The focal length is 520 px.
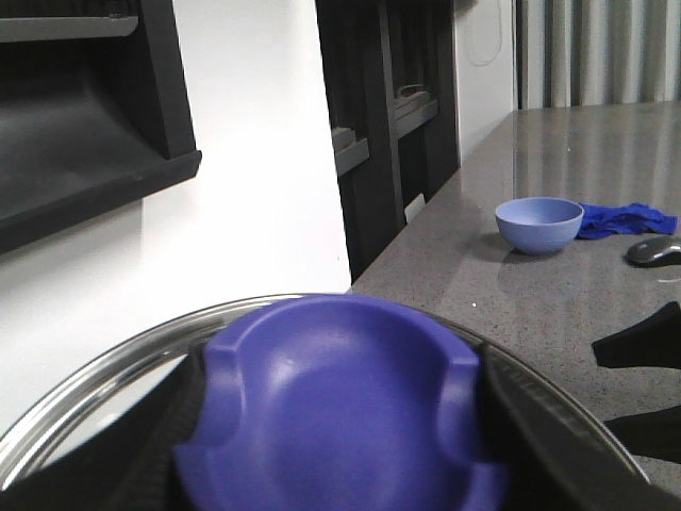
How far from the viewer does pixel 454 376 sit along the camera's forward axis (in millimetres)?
97

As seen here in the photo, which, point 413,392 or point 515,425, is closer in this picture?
point 515,425

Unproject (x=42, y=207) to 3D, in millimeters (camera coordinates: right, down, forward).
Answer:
(-193, -16, 339)

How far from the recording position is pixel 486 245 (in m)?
1.003

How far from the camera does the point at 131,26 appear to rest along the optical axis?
0.383 meters

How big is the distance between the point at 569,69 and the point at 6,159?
251.6 centimetres

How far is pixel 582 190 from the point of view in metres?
1.254

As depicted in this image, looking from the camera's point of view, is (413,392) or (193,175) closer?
(413,392)

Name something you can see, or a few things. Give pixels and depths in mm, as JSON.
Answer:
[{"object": "steel-rimmed lid", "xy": [96, 389], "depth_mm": 164}, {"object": "violet-blue moulded knob", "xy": [342, 410], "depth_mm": 98}]

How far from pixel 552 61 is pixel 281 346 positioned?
103.99 inches

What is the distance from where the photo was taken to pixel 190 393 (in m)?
0.086

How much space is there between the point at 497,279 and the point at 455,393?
808 mm

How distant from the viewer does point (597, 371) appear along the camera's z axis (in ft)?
2.032

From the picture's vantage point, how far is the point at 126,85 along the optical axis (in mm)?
418

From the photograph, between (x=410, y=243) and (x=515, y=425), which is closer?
(x=515, y=425)

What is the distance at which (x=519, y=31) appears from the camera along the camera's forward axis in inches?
95.37

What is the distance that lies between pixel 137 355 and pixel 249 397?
95 millimetres

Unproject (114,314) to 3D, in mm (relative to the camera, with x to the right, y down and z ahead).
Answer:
(-203, 74, 471)
